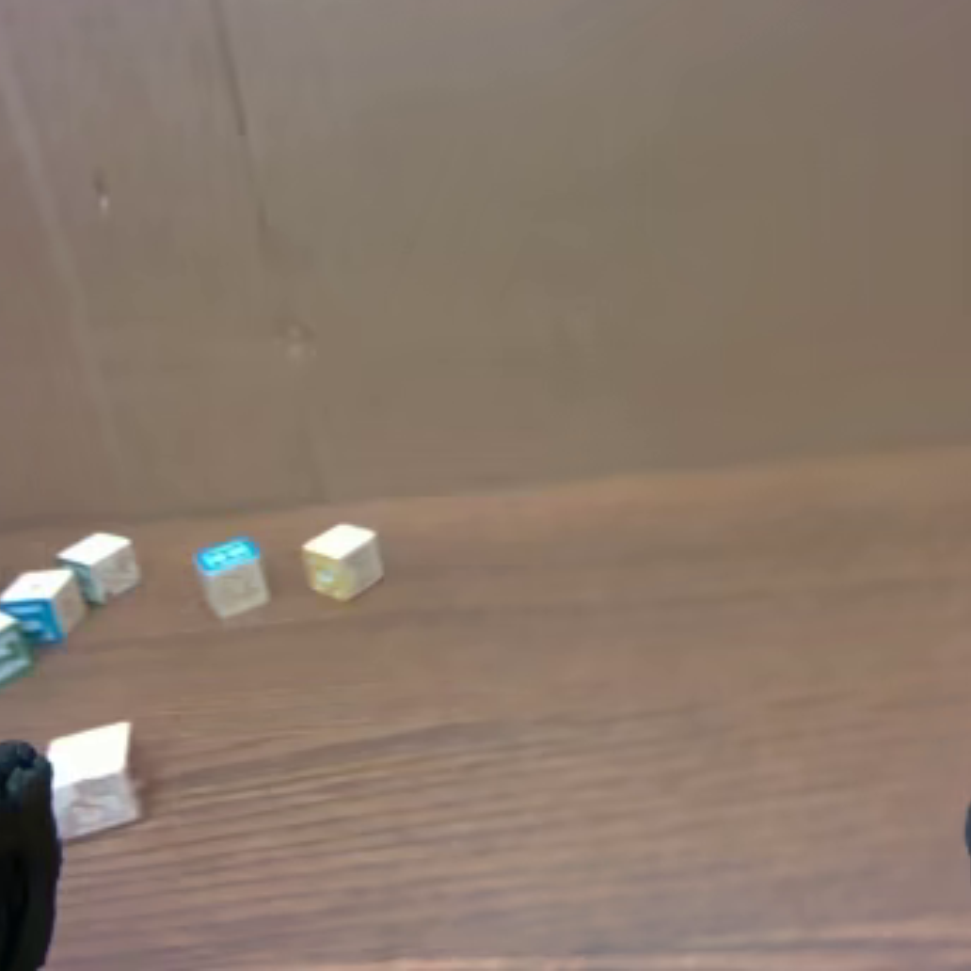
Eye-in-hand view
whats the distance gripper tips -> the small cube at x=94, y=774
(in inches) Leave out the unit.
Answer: 12.9
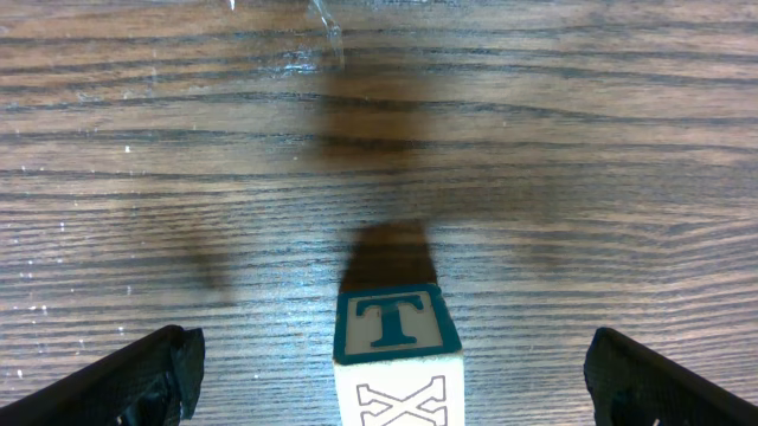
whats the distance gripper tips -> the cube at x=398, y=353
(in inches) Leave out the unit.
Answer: 0.4
